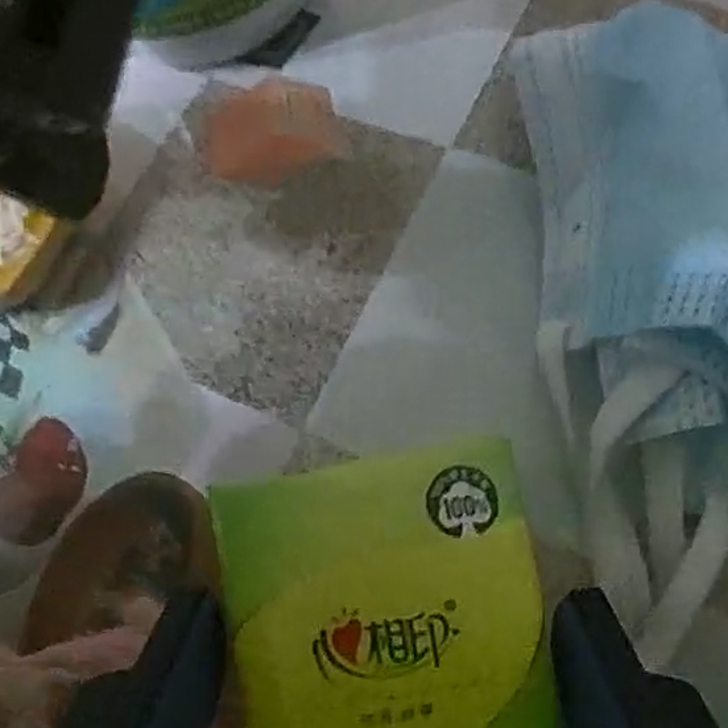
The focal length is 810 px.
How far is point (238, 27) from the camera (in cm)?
16.5
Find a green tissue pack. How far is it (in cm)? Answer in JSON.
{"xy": [383, 588], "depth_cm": 11.3}
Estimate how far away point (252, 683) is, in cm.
11.0
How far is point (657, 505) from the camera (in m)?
0.125
